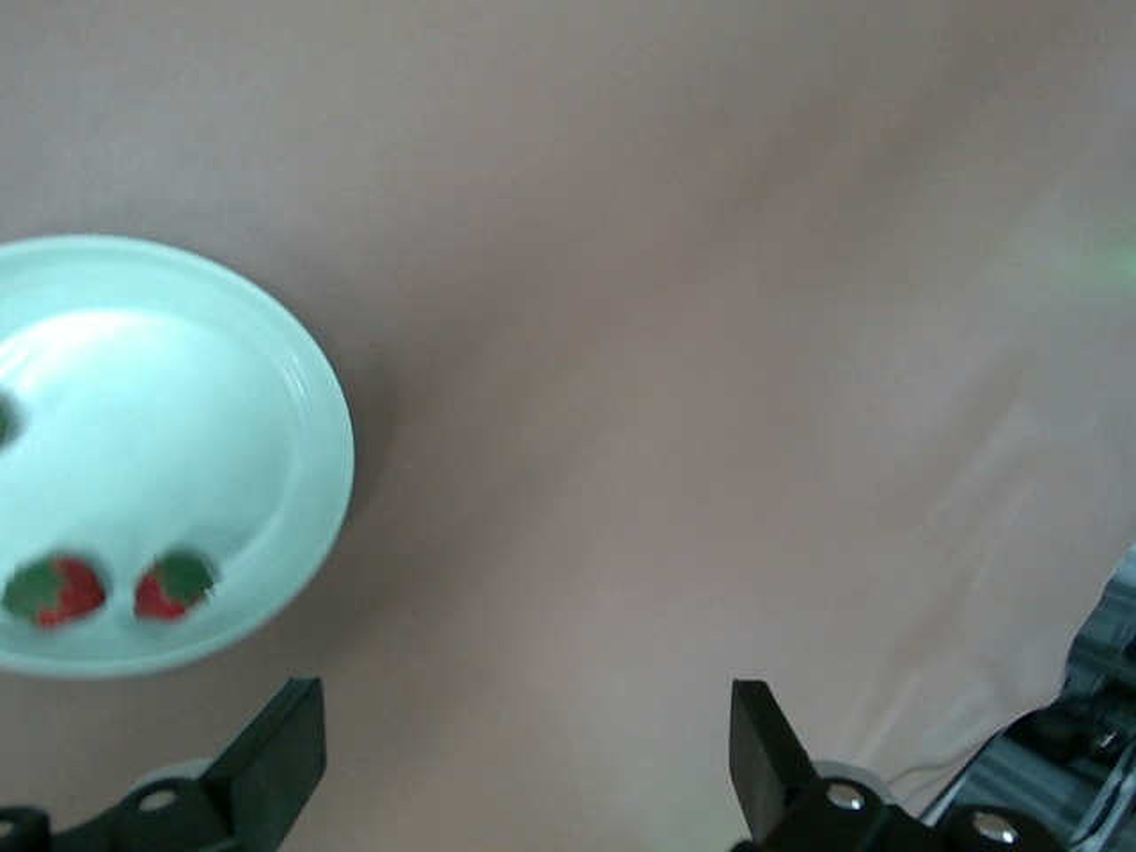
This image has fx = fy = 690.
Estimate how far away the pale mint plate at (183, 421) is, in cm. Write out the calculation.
Real size ≈ 19.9 cm
Opposite edges: (176, 249), (176, 664)
Apparent size = 664 − 249 = 415 px
Depth = focal length × real size ÷ apparent size = 690 × 19.9 ÷ 415 = 33.1 cm
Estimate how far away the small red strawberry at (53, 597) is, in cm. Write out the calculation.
Real size ≈ 3.0 cm
Opposite edges: (35, 561), (65, 621)
Apparent size = √((65 − 35)² + (621 − 561)²) = 67 px
Depth = focal length × real size ÷ apparent size = 690 × 3.0 ÷ 67 = 30.9 cm
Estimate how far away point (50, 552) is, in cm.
31.7
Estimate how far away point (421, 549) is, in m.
0.405
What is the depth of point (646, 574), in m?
0.484
